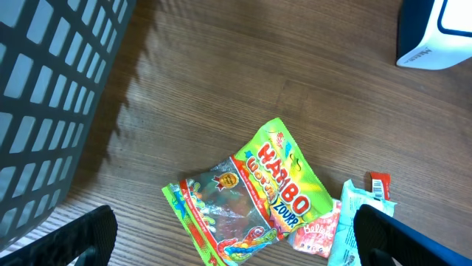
Right now, the white barcode scanner is 36.9 cm from the gripper tips.
